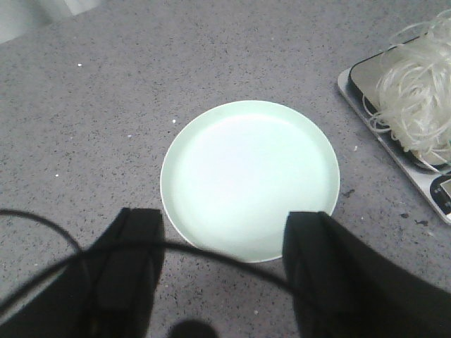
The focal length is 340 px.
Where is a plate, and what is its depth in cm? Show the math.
Position in the image: (251, 162)
Endpoints: (181, 235), (312, 123)
Size in pixels = √((312 - 181)² + (235 - 123)²) = 172 px
Real size ≈ 18.2 cm
Distance = focal length · real size / size in pixels = 340 · 18.2 / 172 = 36.0 cm
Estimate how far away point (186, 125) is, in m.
0.392
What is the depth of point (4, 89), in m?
0.494
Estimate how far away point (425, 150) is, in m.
0.317
